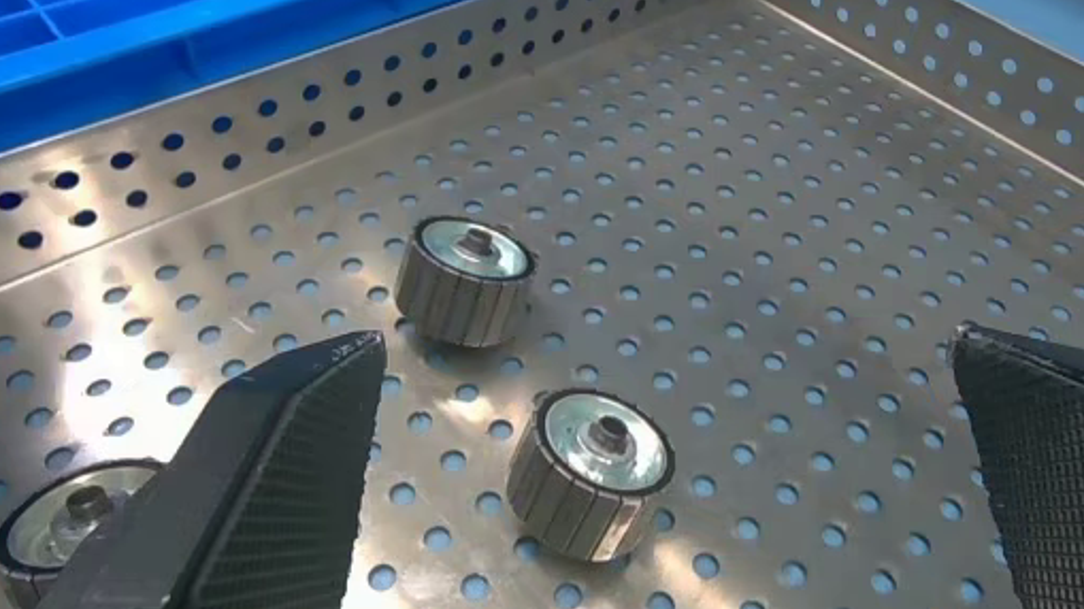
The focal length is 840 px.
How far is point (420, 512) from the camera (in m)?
0.215
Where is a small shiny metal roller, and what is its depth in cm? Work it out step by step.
Position in the image: (39, 537)
Edges: (4, 581), (111, 462)
Size in pixels = sqrt((111 - 4)^2 + (581 - 462)^2) = 160 px
Physical size ≈ 3.5 cm
Depth = focal length * physical size / size in pixels = 840 * 3.5 / 160 = 18.4 cm
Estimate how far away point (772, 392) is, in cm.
25.6
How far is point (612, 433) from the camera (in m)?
0.201
